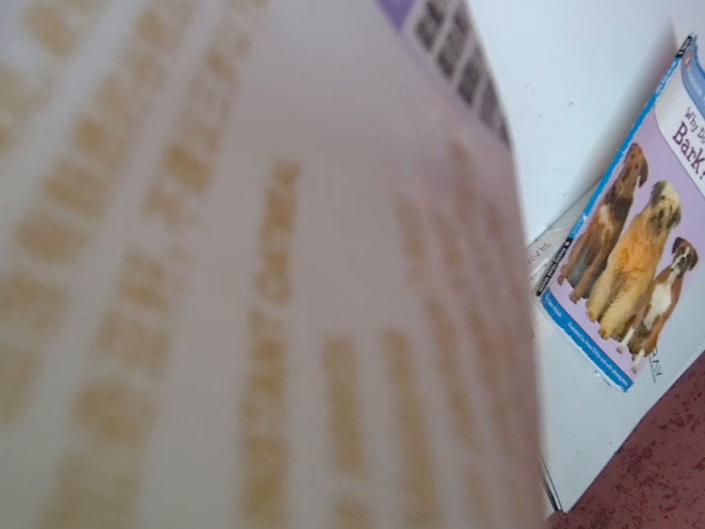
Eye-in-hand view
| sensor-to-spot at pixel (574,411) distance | 47.0 centimeters |
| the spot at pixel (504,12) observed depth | 36.3 centimeters |
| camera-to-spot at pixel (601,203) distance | 41.1 centimeters |
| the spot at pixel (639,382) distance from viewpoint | 52.4 centimeters |
